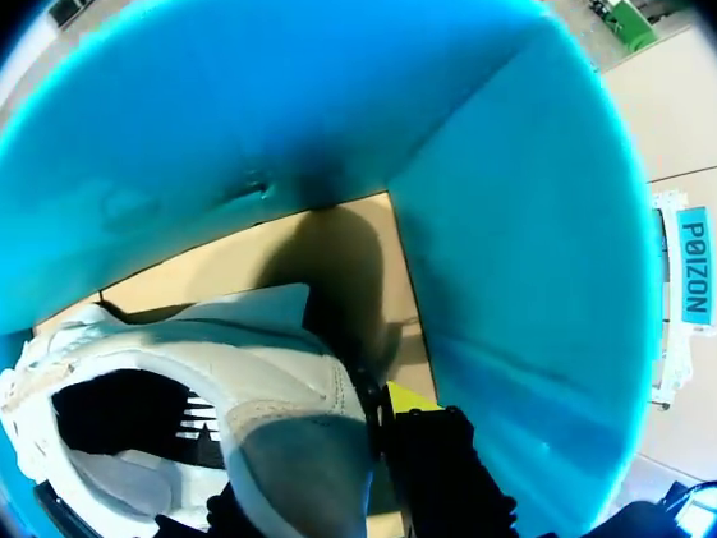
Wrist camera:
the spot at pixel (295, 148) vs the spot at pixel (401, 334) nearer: the spot at pixel (295, 148)
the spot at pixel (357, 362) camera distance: 15 centimeters
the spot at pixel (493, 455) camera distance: 10 centimeters
